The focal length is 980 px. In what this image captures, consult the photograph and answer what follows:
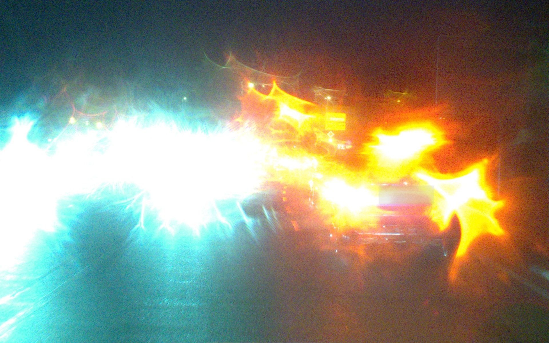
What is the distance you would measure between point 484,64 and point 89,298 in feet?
75.6

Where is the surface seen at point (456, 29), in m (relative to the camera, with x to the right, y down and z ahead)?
(5.89, -4.40, 31.33)

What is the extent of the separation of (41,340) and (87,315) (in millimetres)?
1106

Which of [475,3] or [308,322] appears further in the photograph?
[475,3]

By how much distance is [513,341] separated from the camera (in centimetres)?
820

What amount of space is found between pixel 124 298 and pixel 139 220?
11.0 m

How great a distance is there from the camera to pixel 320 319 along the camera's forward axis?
29.9 feet

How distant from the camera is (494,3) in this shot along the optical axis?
31208mm

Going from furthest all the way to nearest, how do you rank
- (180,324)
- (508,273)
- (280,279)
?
(508,273)
(280,279)
(180,324)

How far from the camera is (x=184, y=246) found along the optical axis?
51.5ft

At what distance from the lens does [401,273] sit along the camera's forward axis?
41.7ft

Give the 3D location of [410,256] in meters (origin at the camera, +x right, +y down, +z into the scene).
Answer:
(1.80, 1.15, 12.78)

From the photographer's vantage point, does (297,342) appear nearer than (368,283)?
Yes

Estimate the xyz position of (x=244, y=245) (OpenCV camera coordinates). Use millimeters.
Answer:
(-473, 1277, 16179)

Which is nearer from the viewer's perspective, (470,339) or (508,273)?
(470,339)

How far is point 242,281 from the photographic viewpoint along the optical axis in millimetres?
11642

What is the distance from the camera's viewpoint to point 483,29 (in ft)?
102

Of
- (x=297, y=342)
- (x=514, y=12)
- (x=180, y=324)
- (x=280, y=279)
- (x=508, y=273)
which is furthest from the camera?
(x=514, y=12)

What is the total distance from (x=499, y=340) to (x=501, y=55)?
24.5 meters

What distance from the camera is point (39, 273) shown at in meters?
12.4

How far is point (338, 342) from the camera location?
320 inches

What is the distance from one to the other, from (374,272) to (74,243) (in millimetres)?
5776

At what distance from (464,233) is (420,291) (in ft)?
6.07
